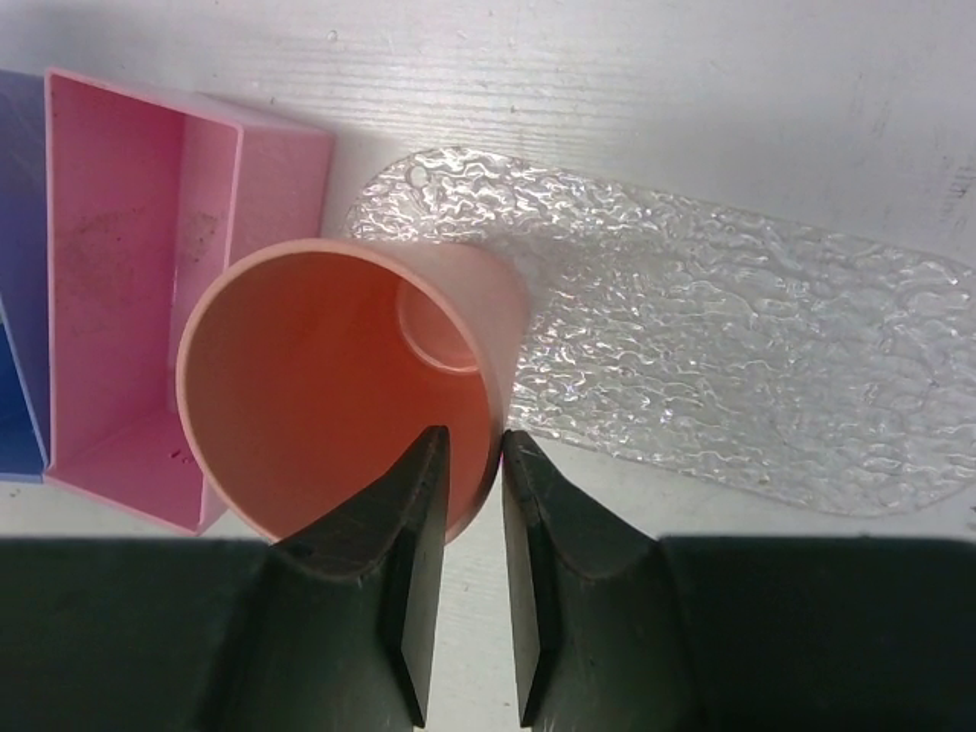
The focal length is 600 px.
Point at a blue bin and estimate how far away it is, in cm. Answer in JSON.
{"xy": [25, 374], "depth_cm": 24.2}
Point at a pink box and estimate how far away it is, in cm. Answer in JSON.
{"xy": [171, 183], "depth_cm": 26.6}
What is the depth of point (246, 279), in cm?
14.3
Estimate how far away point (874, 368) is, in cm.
24.3
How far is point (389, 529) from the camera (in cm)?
8.2
